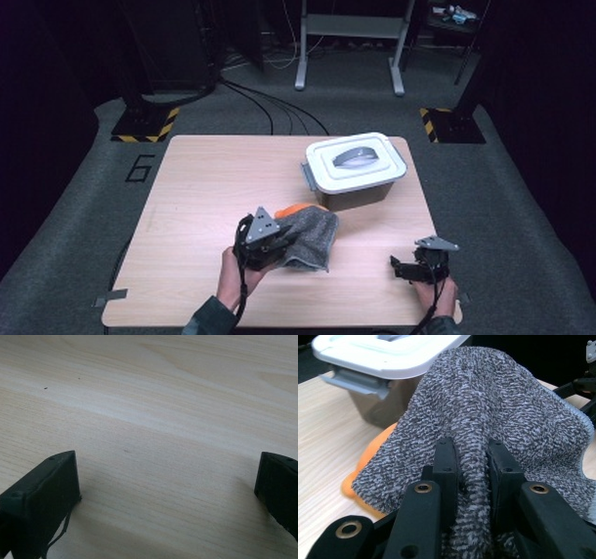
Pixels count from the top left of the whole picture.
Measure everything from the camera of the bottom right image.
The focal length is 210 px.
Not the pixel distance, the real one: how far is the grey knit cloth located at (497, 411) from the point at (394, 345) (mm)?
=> about 206 mm
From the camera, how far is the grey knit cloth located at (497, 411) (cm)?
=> about 11.3 cm
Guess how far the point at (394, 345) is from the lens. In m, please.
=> about 0.262 m
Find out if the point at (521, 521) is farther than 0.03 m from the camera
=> yes
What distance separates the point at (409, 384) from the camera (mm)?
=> about 253 mm
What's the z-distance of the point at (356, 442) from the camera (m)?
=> about 0.338 m
